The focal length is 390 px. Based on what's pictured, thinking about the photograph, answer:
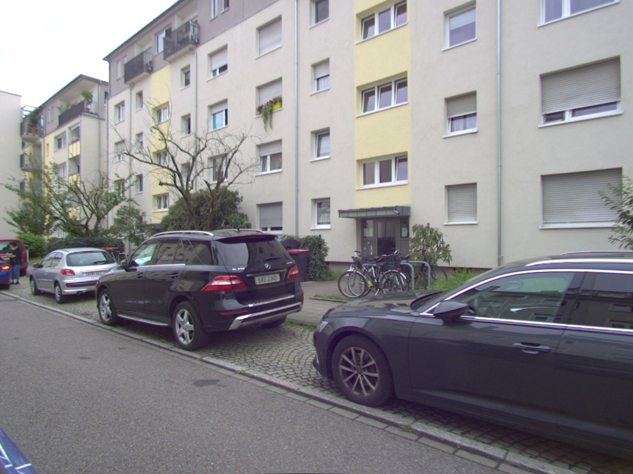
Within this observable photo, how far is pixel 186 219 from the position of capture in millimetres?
16174

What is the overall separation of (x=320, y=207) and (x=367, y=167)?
2801mm

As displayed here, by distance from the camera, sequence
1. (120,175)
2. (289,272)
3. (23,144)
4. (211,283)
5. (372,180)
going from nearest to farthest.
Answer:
(211,283)
(289,272)
(372,180)
(120,175)
(23,144)

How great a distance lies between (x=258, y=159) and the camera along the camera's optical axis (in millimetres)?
18850

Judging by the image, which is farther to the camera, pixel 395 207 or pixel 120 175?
pixel 120 175

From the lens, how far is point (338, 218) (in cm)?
1550

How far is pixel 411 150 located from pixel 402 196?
4.96 feet

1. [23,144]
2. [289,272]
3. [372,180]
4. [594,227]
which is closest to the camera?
[289,272]

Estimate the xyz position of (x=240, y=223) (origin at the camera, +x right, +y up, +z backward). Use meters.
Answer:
(-3.32, 0.58, -17.04)

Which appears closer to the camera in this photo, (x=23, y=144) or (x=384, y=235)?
(x=384, y=235)

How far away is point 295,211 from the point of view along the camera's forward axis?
657 inches

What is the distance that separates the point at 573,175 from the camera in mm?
10793

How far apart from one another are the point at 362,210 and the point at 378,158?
220 cm

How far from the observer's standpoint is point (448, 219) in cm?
1289

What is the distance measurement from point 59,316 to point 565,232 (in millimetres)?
12692

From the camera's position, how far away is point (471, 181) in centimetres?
1224

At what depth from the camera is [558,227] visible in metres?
10.8

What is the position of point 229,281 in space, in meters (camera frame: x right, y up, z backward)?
(-1.24, -0.61, -5.57)

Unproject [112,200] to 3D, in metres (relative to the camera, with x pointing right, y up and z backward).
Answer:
(-13.42, 2.36, -25.57)

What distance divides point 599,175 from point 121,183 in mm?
24264

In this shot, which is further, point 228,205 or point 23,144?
point 23,144

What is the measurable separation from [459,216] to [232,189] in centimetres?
1135

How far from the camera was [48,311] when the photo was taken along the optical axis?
9.56 meters
